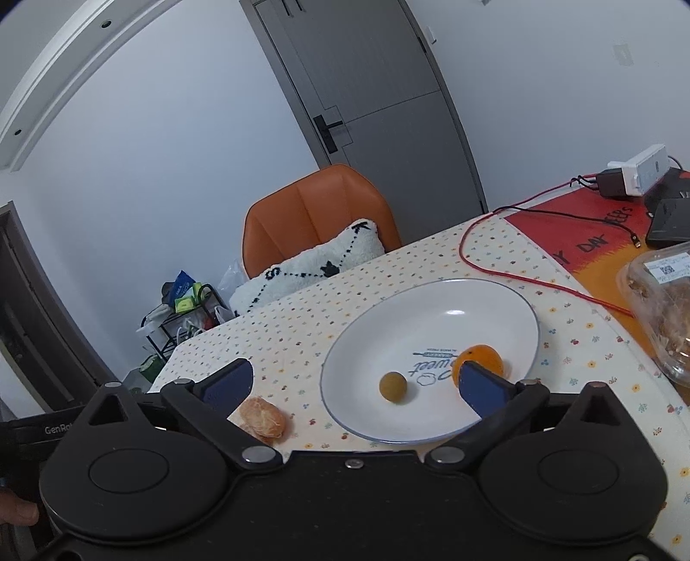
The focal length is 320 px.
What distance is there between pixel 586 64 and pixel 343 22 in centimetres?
144.4

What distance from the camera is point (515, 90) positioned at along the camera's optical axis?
96.2cm

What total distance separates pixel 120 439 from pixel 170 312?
2.264 metres

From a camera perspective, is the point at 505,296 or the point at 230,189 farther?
the point at 230,189

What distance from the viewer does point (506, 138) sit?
1.249 metres

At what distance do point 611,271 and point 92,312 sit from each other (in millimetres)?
3190

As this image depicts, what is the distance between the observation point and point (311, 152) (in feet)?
5.785

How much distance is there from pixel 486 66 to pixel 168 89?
1.813 metres

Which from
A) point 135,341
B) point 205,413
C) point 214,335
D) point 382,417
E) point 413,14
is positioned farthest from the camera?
point 135,341

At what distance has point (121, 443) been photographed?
4.8 centimetres

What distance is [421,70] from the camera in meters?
1.557

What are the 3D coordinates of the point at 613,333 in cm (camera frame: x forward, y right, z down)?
(22.0, 23.5, 4.5)

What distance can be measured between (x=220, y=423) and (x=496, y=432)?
2.53 inches

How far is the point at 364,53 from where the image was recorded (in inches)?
59.12

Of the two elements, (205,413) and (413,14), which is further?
(413,14)

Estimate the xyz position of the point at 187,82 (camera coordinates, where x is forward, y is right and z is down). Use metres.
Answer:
(1.495, -1.031, -1.247)

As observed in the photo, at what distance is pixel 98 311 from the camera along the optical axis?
2124 mm

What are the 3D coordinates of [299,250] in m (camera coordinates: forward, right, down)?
(1.009, -0.173, -0.110)

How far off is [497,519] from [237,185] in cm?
203.2

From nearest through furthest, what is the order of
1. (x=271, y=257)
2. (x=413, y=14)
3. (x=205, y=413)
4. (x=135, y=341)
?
(x=205, y=413), (x=271, y=257), (x=413, y=14), (x=135, y=341)

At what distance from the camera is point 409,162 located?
5.909 feet

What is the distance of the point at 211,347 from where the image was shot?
568 mm

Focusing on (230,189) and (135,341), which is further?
(135,341)
